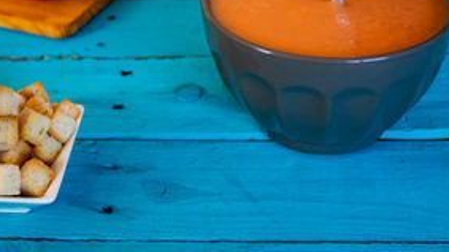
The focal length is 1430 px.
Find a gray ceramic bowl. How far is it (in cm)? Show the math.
Position in the image: (324, 81)
Endpoints: (219, 68), (432, 81)
Span in pixels = √((432 − 219)² + (81 − 68)²) = 213 px
Real span ≈ 12.5 cm
Depth = focal length × real span / span in pixels = 1430 × 12.5 / 213 = 83.9 cm
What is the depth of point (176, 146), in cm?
90.8
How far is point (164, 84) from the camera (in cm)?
98.0
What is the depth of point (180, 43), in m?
1.039
